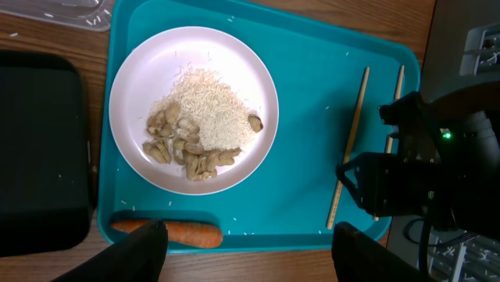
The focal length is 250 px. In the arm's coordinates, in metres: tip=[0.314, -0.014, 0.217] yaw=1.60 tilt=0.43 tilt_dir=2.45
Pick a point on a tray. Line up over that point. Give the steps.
Tray: pixel (316, 55)
Where the gripper would land: (197, 148)
Gap right in the picture ~ 0.157 m
Gap up in the picture ~ 0.114 m
Picture right, in the arm's axes = (cos(yaw), sin(yaw)) = (cos(1.60), sin(1.60)) = (-0.029, 1.000)
Picture up, in the arm's axes = (-sin(yaw), cos(yaw)) = (-1.000, -0.029)
Move = gap right * picture right + gap up * picture up = 0.157 * (-0.029, 1.000) + 0.114 * (-1.000, -0.029) = (-0.119, 0.154) m
Target = tip + move = (0.314, -0.014) + (-0.119, 0.154) = (0.195, 0.140) m
Distance to move = sqrt((-0.119)**2 + 0.154**2) = 0.195 m
Lined up to begin with (within 0.02 m)? 0.195 >= 0.02, so no
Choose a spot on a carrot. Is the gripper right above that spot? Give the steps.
Carrot: pixel (200, 235)
Where the gripper would land: (197, 148)
Gap right in the picture ~ 0.001 m
Gap up in the picture ~ -0.106 m
Picture right, in the arm's axes = (cos(yaw), sin(yaw)) = (cos(1.60), sin(1.60)) = (-0.029, 1.000)
Picture up, in the arm's axes = (-sin(yaw), cos(yaw)) = (-1.000, -0.029)
Move = gap right * picture right + gap up * picture up = 0.001 * (-0.029, 1.000) + (-0.106) * (-1.000, -0.029) = (0.106, 0.004) m
Target = tip + move = (0.314, -0.014) + (0.106, 0.004) = (0.420, -0.010) m
Distance to move = sqrt(0.106**2 + 0.004**2) = 0.106 m
Lined up (within 0.02 m)? 0.106 >= 0.02, so no
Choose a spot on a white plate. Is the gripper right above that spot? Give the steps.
White plate: pixel (198, 47)
Where the gripper would land: (197, 148)
Gap right in the picture ~ 0.004 m
Gap up in the picture ~ 0.112 m
Picture right, in the arm's axes = (cos(yaw), sin(yaw)) = (cos(1.60), sin(1.60)) = (-0.029, 1.000)
Picture up, in the arm's axes = (-sin(yaw), cos(yaw)) = (-1.000, -0.029)
Move = gap right * picture right + gap up * picture up = 0.004 * (-0.029, 1.000) + 0.112 * (-1.000, -0.029) = (-0.112, 0.001) m
Target = tip + move = (0.314, -0.014) + (-0.112, 0.001) = (0.202, -0.013) m
Distance to move = sqrt((-0.112)**2 + 0.001**2) = 0.112 m
Lined up (within 0.02 m)? 0.112 >= 0.02, so no
